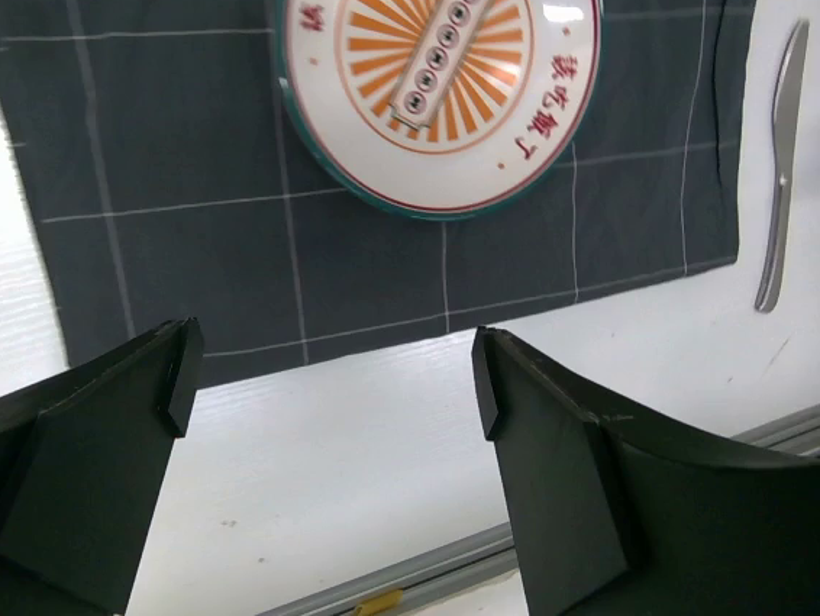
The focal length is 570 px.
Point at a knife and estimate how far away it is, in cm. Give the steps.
Position in the image: (793, 64)
Opposite edges: (765, 312), (796, 24)
Apparent size = √((796 - 765)² + (312 - 24)²) = 290 px
Physical size ≈ 22.2 cm
Depth = focal length · physical size / apparent size = 570 · 22.2 / 290 = 43.6 cm
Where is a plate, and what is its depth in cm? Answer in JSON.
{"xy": [438, 44], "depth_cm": 33.0}
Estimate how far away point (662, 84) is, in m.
0.381
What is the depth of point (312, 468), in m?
0.386
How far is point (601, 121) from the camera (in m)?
0.376
